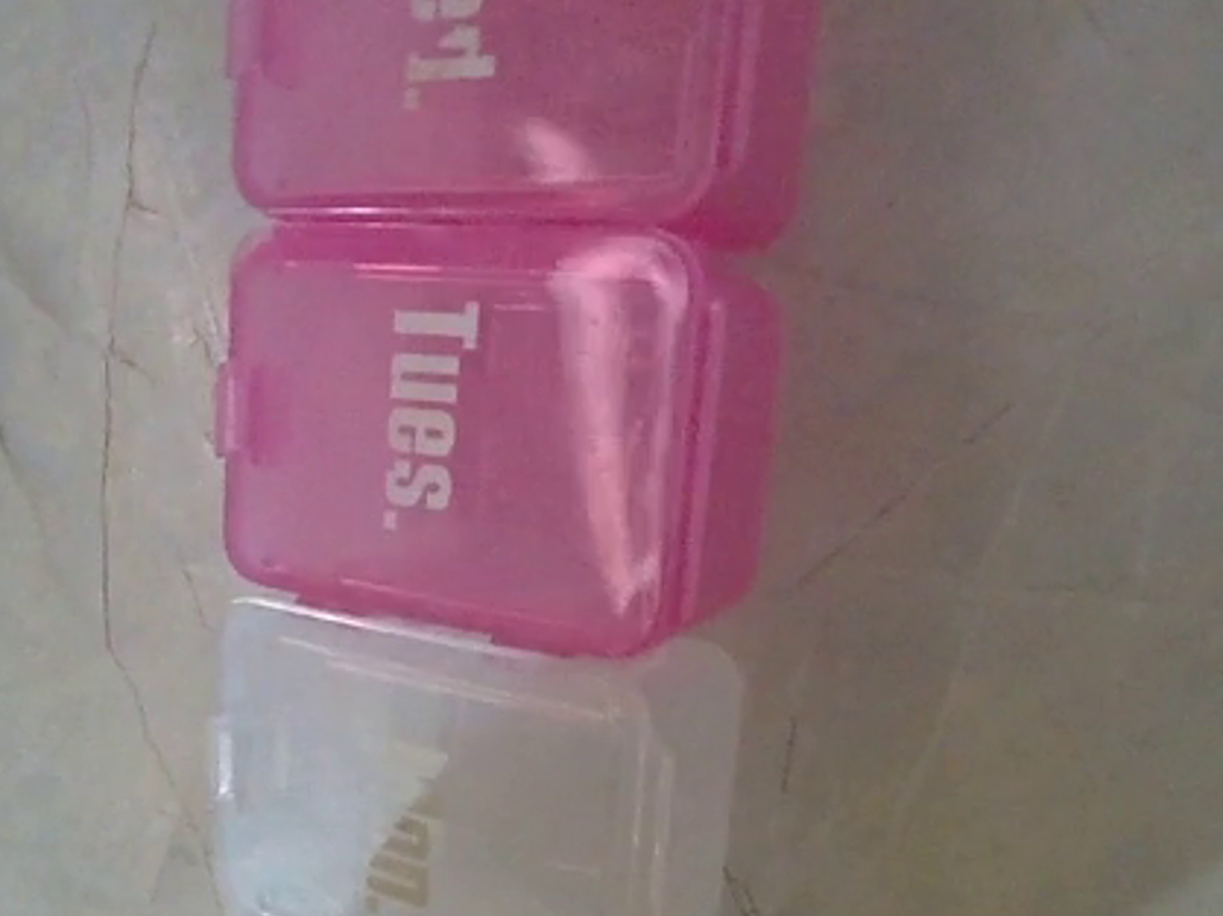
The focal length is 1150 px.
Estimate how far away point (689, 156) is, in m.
0.073
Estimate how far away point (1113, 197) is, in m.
0.087
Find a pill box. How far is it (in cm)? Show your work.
Position in the image: (487, 443)
Opposite edges: (482, 634), (508, 225)
Span in pixels = sqrt((508 - 482)^2 + (634 - 225)^2) = 410 px
True span ≈ 2.9 cm
Distance from the camera = focal length * true span / span in pixels = 1150 * 2.9 / 410 = 8.1 cm
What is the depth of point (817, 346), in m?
0.095
